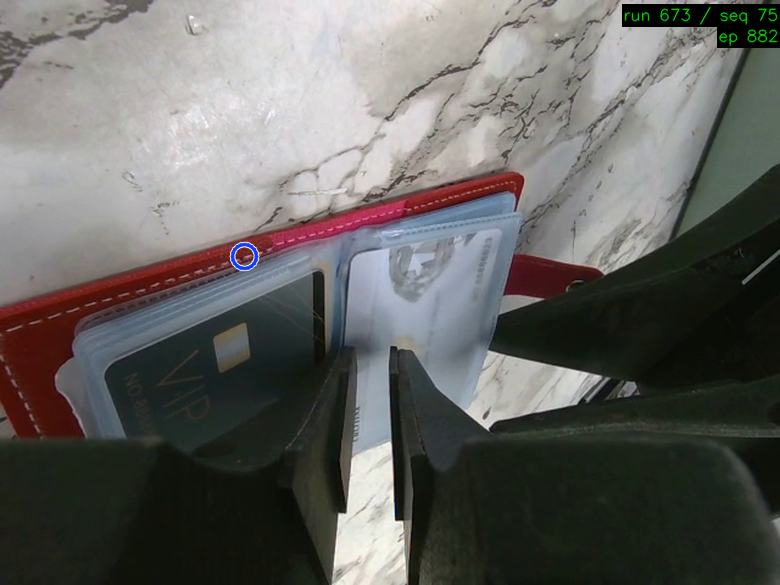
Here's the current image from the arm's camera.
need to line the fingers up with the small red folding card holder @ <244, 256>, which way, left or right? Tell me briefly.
Left.

